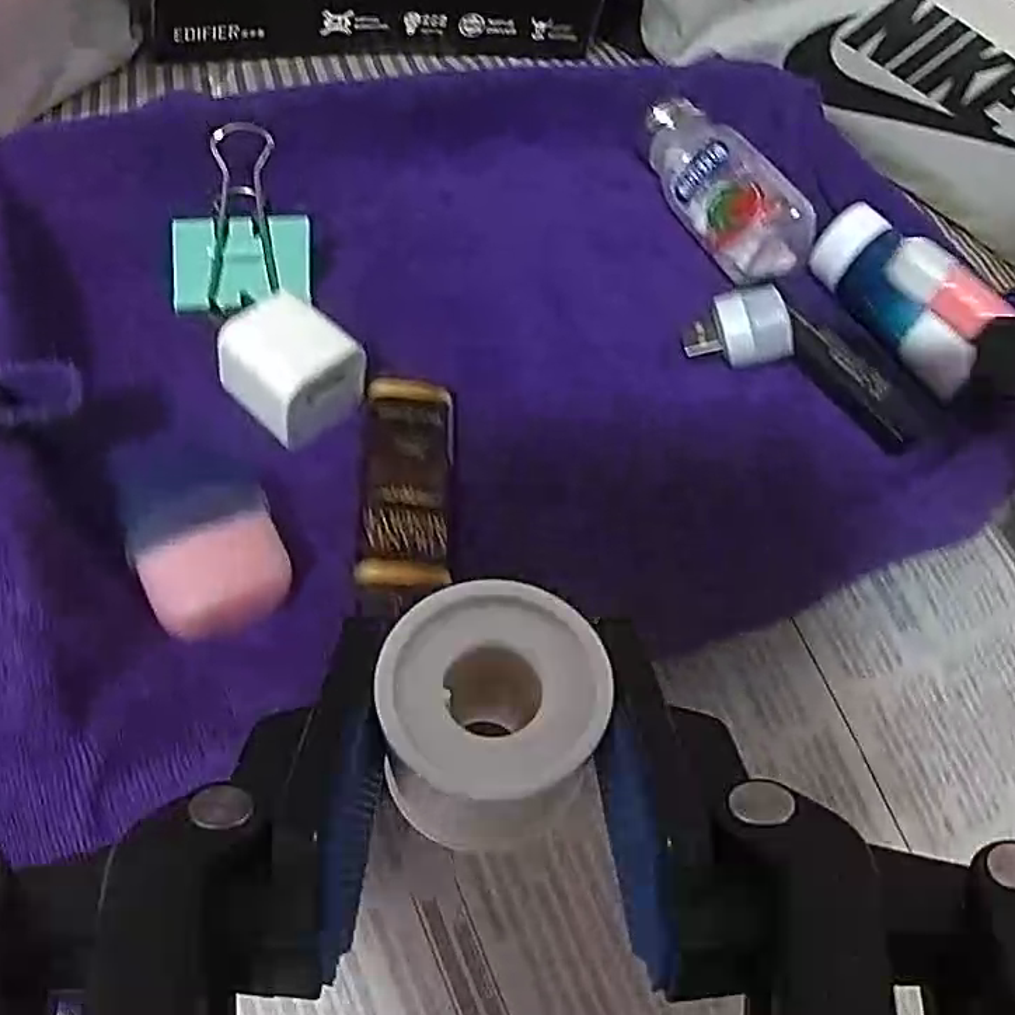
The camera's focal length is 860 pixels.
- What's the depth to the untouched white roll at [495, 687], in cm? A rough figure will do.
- approx. 10 centimeters
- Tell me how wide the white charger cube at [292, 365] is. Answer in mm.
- approx. 39 millimeters
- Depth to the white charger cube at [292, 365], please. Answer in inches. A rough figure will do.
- approx. 8 inches
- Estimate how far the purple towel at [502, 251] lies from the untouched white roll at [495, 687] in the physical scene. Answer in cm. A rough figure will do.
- approx. 21 centimeters
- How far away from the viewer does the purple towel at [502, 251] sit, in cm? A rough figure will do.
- approx. 29 centimeters
